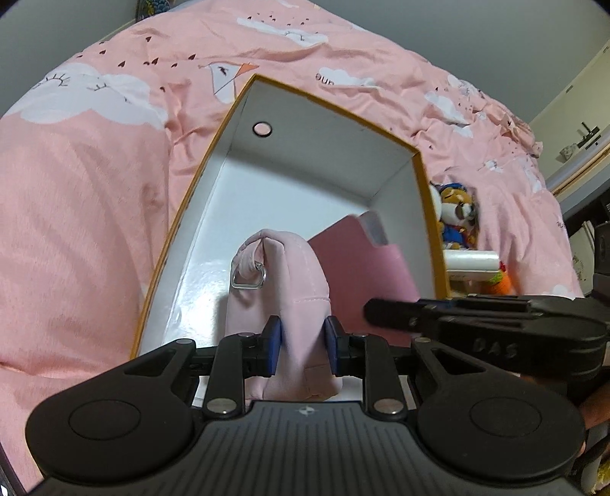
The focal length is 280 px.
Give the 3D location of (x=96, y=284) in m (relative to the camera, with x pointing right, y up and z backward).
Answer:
(-0.132, -0.018, -0.144)

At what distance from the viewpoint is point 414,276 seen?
0.272 meters

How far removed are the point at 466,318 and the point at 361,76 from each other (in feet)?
1.977

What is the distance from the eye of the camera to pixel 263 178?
1.136ft

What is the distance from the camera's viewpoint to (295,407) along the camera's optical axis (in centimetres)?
6.1

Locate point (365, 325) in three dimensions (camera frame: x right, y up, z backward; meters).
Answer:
(0.041, -0.048, -0.187)

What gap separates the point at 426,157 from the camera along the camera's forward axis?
0.517 meters

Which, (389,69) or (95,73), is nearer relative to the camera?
(95,73)

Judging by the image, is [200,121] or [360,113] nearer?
[200,121]

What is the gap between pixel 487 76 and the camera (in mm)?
1577

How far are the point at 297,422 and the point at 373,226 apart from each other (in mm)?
157

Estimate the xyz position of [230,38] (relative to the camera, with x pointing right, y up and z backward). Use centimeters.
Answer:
(-14.8, 42.9, -42.9)

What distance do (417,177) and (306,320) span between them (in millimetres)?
244

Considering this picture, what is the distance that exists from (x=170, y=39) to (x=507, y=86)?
98.31 inches

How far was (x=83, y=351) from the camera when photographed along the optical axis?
4.68 inches

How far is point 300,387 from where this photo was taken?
13.2 cm

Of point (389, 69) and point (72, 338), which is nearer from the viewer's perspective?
point (72, 338)

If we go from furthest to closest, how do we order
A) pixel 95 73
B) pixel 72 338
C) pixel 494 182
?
pixel 494 182
pixel 95 73
pixel 72 338

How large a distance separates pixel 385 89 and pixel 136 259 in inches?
22.46

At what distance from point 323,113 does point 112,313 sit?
11.05 inches

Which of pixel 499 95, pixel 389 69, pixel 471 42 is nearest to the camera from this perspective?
pixel 389 69

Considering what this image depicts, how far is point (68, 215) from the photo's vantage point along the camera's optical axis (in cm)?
13.7

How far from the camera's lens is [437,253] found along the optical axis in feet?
0.822
